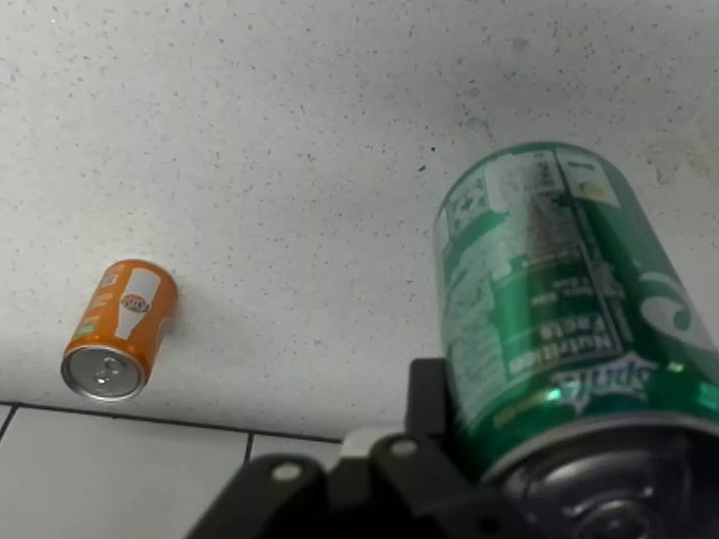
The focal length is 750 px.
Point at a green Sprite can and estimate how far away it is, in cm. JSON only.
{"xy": [606, 424], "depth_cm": 12.3}
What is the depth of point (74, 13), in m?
0.458
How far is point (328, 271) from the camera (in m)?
0.589
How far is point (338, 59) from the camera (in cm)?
48.6
